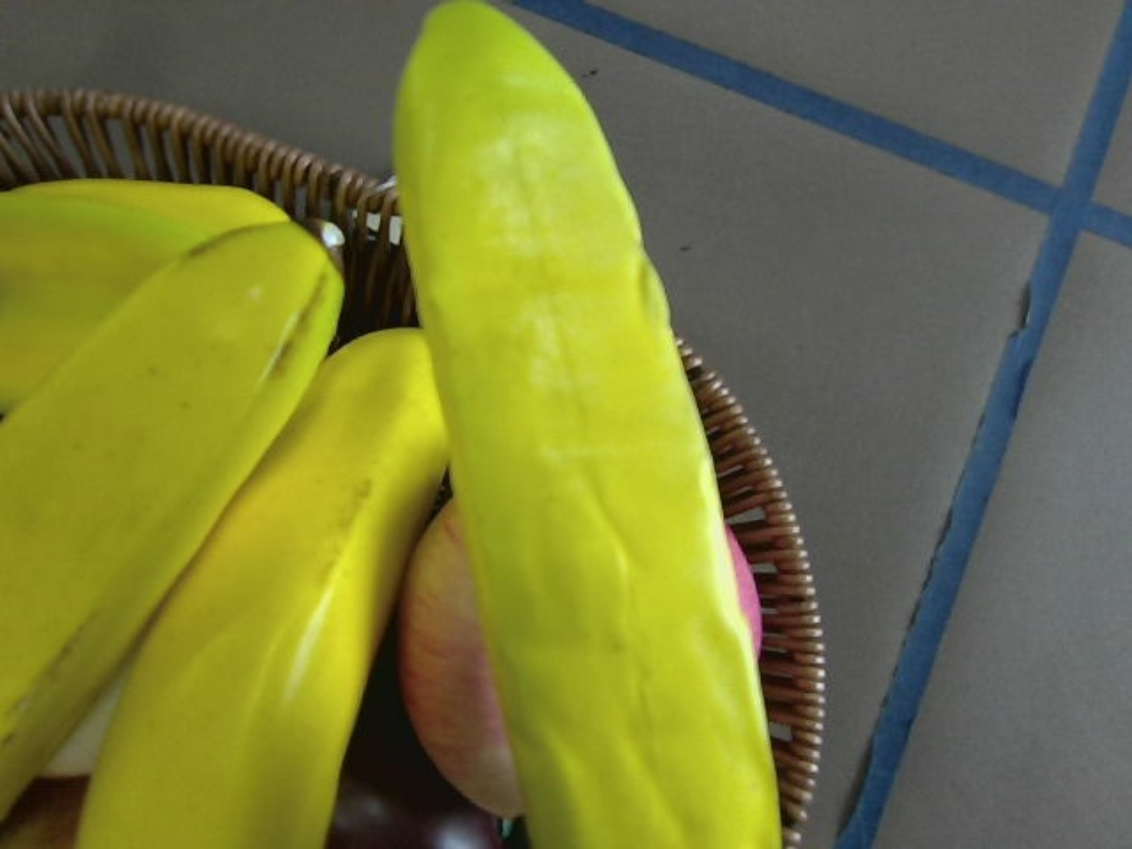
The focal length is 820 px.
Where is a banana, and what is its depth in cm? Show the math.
Location: (237, 708)
Edges: (188, 570), (380, 631)
Span in the image = √((380 − 188)² + (631 − 570)²) = 201 px
True span ≈ 3.8 cm
Distance = focal length × true span ÷ span in the image = 820 × 3.8 ÷ 201 = 15.5 cm
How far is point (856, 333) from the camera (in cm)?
25.4
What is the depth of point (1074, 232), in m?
0.260
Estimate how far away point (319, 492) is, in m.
0.161
